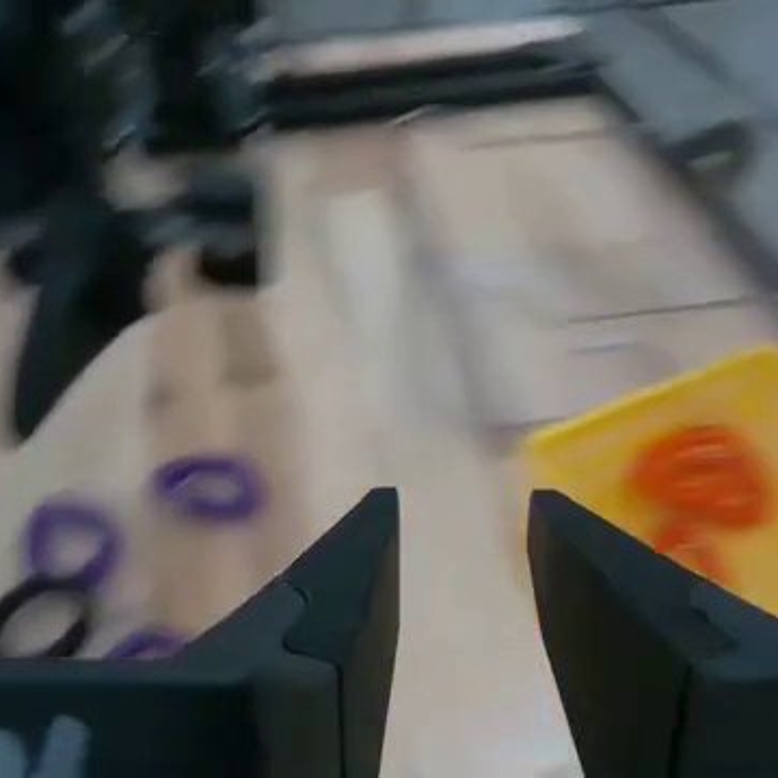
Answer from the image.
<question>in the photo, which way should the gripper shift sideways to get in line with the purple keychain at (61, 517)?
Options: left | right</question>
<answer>left</answer>
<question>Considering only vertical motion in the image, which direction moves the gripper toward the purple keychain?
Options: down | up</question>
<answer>down</answer>
